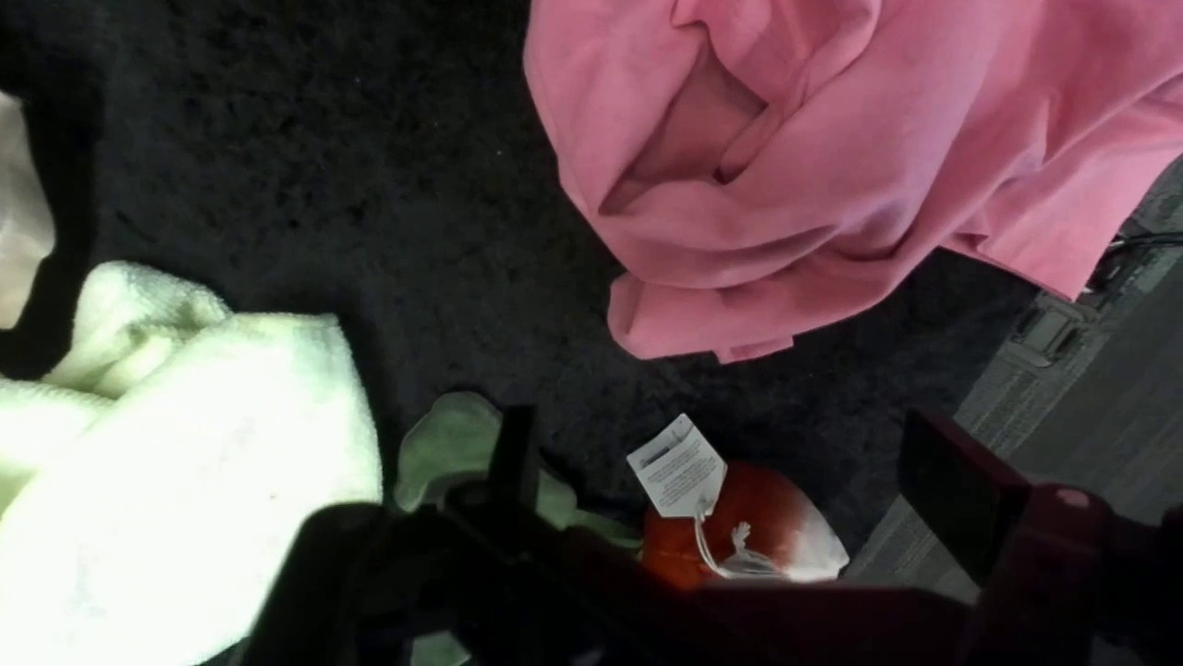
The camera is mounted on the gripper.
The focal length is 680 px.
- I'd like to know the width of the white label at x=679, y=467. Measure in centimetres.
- Somewhere near 3.3 centimetres.
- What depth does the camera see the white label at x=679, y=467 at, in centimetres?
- Around 27.8 centimetres.
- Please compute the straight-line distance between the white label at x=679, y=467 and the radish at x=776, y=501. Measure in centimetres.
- I get 4.0 centimetres.
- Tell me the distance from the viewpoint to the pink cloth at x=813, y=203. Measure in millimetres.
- About 191 millimetres from the camera.
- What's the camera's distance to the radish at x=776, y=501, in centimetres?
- I'd estimate 26.4 centimetres.
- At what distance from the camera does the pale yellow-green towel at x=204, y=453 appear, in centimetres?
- Roughly 23.5 centimetres.
